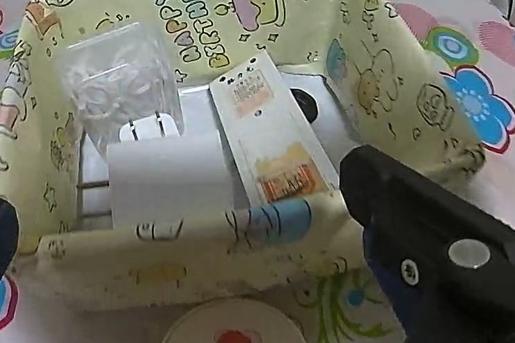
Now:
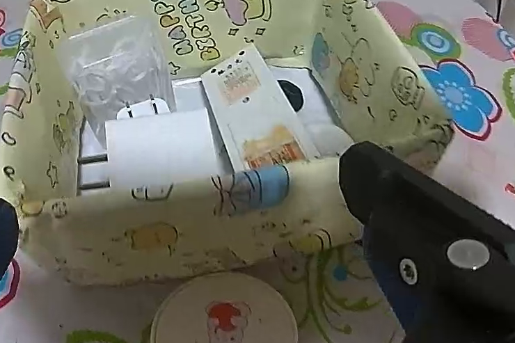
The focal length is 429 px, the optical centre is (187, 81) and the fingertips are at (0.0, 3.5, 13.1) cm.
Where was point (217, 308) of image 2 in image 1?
[227, 336]
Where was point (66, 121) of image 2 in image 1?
[65, 135]
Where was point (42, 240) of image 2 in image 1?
[38, 274]
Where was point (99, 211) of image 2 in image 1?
[101, 251]
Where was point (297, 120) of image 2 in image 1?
[313, 135]
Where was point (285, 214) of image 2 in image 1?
[303, 247]
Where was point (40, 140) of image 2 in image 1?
[35, 160]
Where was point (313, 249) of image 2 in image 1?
[327, 273]
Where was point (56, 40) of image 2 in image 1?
[53, 48]
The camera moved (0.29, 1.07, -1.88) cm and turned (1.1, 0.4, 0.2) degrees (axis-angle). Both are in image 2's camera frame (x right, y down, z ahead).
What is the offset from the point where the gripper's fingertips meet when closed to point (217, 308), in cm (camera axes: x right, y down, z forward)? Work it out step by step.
Same point in image 1: (227, 336)
Lens distortion: too large to triangulate
Depth ~ 19.8 cm
Right of the camera ~ 1.6 cm
Down from the camera ~ 11.7 cm
Offset = (right, down, depth) - fingertips = (1.6, 11.7, 19.8) - (0.0, 3.5, 13.1) = (1.6, 8.2, 6.7) cm
Between the fingers? no
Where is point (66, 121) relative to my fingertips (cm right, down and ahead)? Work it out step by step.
Same point in image 1: (65, 135)
Lens distortion: small
Without the rotation = (65, 135) rotated by (-1.1, -0.4, -0.2) degrees = (62, 144)
Shift in y = 144 - 121 = 23 px
Pixels from centre = 144 - 81 = 63 px
Depth = (focal length * move down - pixels from centre * move ahead) / shift = (429 * 1.07 - 63 * (-1.88)) / 23 = (459.03 - (-118.44)) / 23 = 577.47 / 23 = 25.1 cm
Right of the camera ~ -7.3 cm
Down from the camera ~ 2.4 cm
Offset = (right, down, depth) - fingertips = (-7.3, 2.4, 25.1) - (0.0, 3.5, 13.1) = (-7.3, -1.1, 12.0) cm
Between the fingers? no
